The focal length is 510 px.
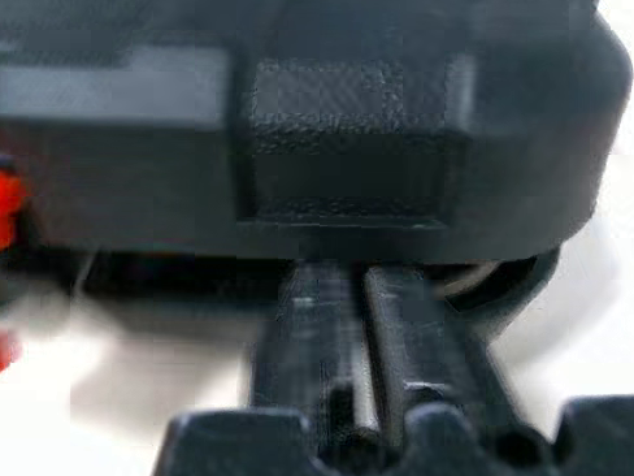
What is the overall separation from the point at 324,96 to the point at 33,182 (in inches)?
2.20

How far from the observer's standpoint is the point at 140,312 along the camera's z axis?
0.405 feet

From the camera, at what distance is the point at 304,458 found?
54 mm

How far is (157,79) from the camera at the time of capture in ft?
0.27

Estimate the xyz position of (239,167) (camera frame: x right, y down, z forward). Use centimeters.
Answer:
(-1.2, -1.1, 8.3)

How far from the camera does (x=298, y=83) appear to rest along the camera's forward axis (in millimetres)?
81

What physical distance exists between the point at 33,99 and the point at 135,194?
0.02m

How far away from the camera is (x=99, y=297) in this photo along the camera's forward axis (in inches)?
4.87

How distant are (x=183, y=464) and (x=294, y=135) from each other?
0.05 m

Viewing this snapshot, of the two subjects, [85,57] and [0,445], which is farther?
[0,445]

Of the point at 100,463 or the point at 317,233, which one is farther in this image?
the point at 100,463

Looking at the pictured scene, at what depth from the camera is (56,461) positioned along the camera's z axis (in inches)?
4.46

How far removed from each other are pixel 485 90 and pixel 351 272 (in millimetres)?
37

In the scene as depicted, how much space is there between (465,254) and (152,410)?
0.270 feet

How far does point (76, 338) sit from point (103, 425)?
26 millimetres

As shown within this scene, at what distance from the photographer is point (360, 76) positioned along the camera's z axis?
0.08m

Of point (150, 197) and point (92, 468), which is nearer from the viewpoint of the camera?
point (150, 197)

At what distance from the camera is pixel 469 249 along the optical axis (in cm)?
8.9

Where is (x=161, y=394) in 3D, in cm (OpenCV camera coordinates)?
(-3.8, 3.8, 12.4)

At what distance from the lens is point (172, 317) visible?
0.399 feet

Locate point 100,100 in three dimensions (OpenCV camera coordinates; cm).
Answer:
(-3.5, -2.2, 8.2)
